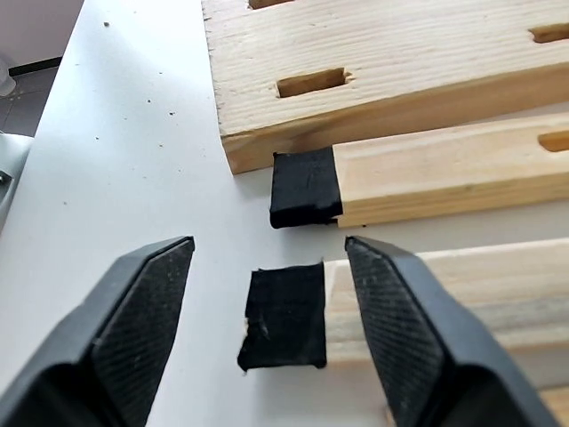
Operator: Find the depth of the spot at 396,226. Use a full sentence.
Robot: The distance between the lens and the spot at 396,226 is 12.1 centimetres.
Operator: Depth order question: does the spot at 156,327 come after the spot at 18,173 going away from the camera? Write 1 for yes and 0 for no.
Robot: 0
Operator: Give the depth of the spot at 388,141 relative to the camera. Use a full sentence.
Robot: Measured from the camera, the spot at 388,141 is 11.9 centimetres away.
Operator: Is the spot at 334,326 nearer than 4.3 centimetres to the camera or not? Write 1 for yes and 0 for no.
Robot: 0
